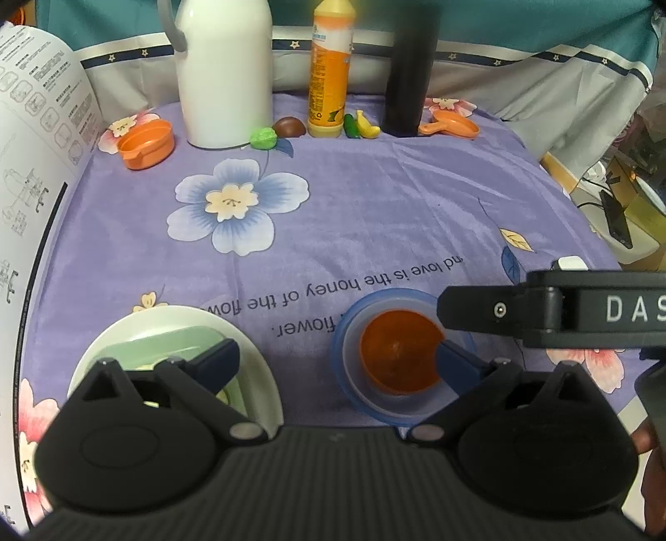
depth of the orange bowl seen at (398, 354): 21.0 centimeters
the orange bottle seen at (329, 75) vs the blue bowl seen at (346, 325) nearer: the blue bowl
the orange toy pan seen at (452, 125) depth (from camera): 50.0 centimeters
the surface at (392, 329) depth from viewpoint: 21.8 centimeters
the green square dish seen at (167, 346) range from camera: 21.4 centimeters
closer to camera (the dark cylinder seen at (410, 75) vs the white thermos seen at (225, 71)): the white thermos
the white thermos seen at (225, 71) / the green square dish seen at (167, 346) distance: 33.2 centimeters
viewer distance to the surface at (222, 488): 4.2 centimeters
